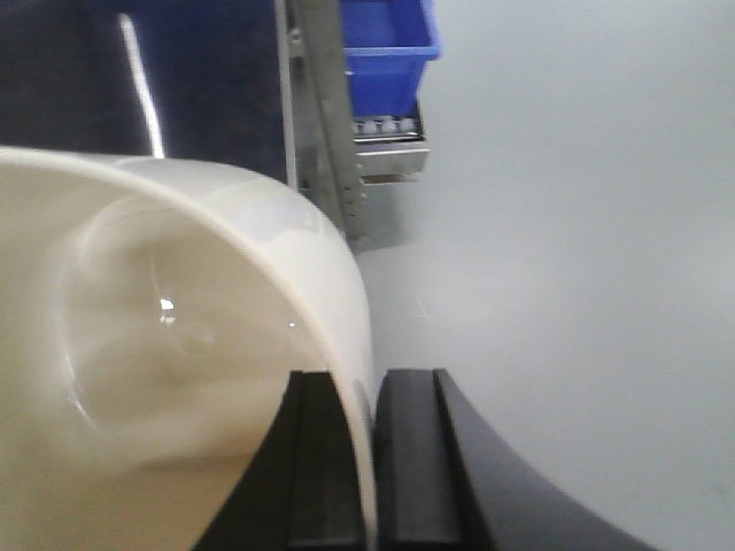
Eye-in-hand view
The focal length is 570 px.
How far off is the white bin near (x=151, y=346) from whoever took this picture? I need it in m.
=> ~0.176 meters
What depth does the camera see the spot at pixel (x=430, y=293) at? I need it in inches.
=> ~48.1 inches
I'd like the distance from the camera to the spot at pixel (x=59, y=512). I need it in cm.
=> ~15.5 centimeters
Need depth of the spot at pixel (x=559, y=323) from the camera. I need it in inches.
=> ~46.7 inches
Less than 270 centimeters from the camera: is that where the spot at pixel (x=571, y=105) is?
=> yes
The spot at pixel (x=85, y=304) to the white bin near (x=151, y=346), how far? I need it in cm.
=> ~2.2 centimeters
